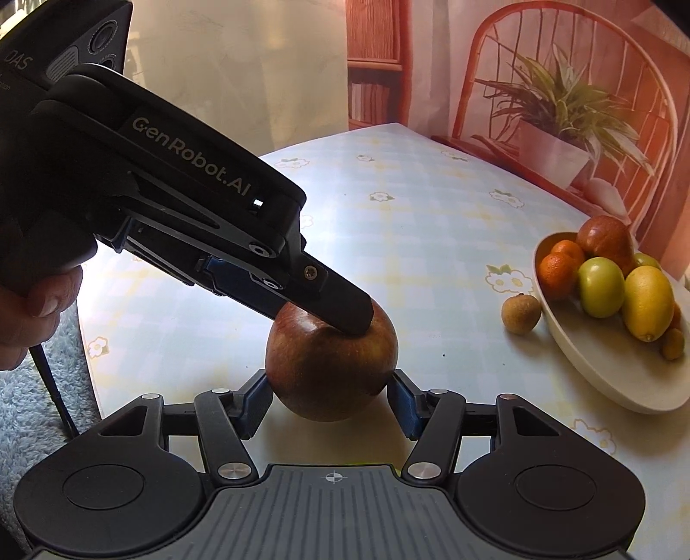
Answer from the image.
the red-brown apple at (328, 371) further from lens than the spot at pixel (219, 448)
yes
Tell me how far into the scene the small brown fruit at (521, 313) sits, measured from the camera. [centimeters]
roughly 18.5 centimeters
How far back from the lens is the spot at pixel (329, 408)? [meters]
roughly 0.116 meters
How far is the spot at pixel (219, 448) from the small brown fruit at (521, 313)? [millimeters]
roughly 194 millimeters
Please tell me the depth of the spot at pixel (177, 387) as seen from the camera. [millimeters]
roughly 179 millimeters
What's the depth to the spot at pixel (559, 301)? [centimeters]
roughly 21.1 centimeters
